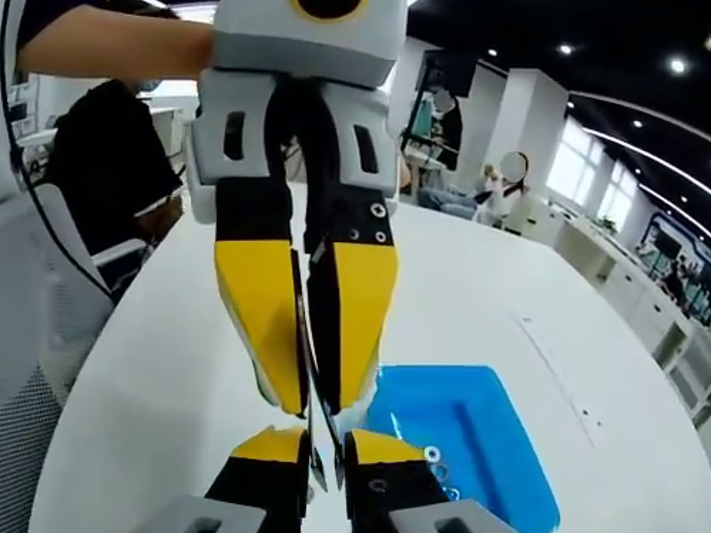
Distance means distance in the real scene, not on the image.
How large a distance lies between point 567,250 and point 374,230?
127.84 inches

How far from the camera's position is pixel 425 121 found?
1.78m

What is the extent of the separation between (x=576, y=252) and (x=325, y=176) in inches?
129.08

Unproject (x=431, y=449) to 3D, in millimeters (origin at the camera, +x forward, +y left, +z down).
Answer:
(216, -67, 152)

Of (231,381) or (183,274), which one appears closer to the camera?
(231,381)

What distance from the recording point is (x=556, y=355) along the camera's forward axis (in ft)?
1.30

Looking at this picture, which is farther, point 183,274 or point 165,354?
point 183,274

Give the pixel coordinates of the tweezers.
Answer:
[309,359]

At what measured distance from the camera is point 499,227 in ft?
7.00

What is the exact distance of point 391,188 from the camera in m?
0.10

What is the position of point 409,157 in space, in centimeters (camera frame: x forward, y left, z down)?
(216.1, -41.6, -82.6)

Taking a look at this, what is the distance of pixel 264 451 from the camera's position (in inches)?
3.05

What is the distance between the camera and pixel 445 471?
201 millimetres

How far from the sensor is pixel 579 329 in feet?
1.64

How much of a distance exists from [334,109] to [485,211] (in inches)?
88.87

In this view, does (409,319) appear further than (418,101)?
No

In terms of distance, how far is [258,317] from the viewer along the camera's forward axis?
0.07m

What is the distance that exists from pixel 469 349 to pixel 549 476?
0.19 m
